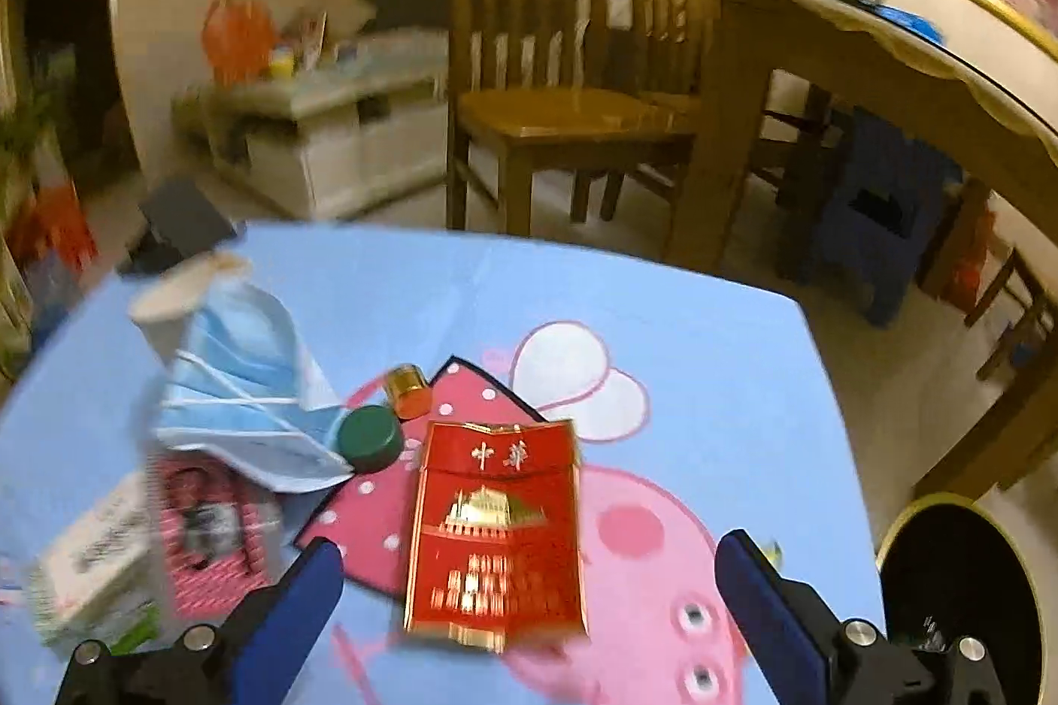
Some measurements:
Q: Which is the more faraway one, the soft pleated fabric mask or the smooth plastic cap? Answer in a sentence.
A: Of the soft pleated fabric mask and the smooth plastic cap, the more distant from the viewpoint is the smooth plastic cap.
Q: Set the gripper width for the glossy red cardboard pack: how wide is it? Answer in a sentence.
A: The breadth of the glossy red cardboard pack is about 6.1 centimetres.
